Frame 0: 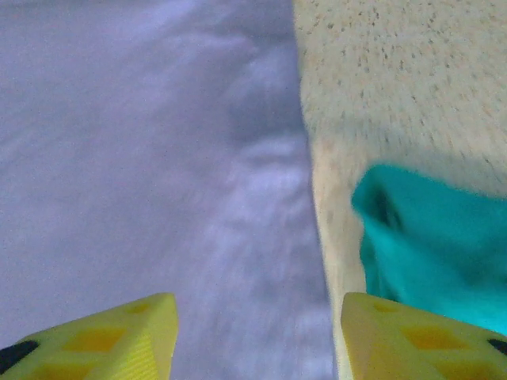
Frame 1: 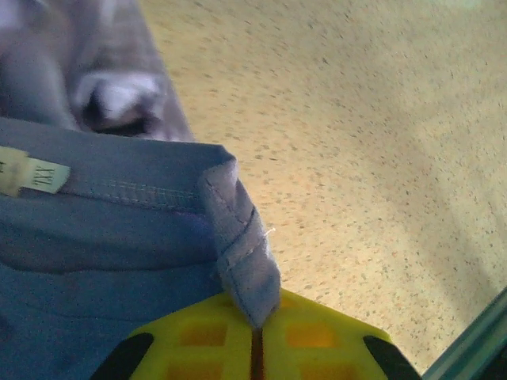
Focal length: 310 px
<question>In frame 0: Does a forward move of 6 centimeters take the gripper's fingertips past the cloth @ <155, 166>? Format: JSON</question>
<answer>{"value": false}</answer>
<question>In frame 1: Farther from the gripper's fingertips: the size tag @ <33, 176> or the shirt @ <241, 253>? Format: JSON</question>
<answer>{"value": "size tag"}</answer>
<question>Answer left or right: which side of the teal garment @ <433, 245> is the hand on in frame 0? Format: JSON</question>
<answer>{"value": "left"}</answer>
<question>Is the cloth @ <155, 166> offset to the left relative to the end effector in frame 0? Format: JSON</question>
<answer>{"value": true}</answer>
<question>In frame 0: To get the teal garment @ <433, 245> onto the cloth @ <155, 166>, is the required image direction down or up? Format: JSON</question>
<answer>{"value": "up"}</answer>
